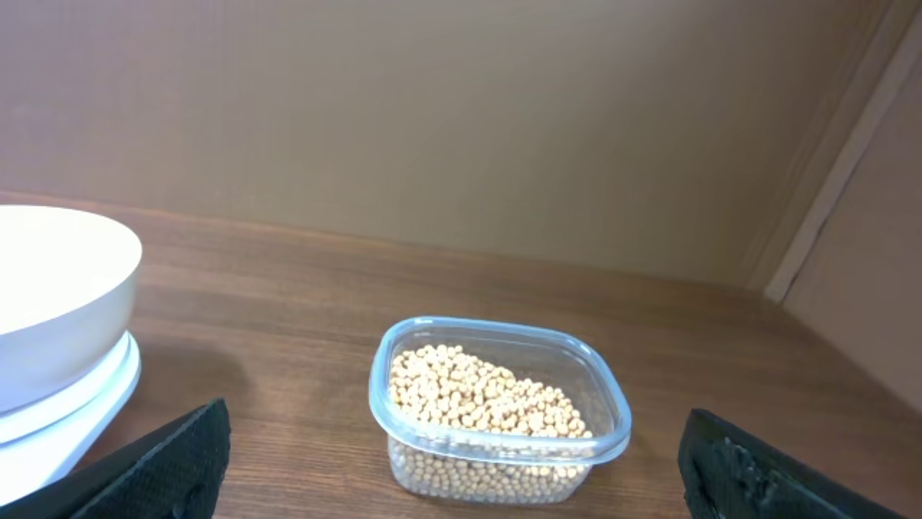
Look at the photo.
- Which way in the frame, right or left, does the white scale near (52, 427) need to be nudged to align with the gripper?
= right
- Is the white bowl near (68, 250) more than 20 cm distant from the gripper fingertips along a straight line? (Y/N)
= Y
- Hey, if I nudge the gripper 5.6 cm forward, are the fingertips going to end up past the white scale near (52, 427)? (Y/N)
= N
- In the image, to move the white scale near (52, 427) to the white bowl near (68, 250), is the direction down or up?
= up
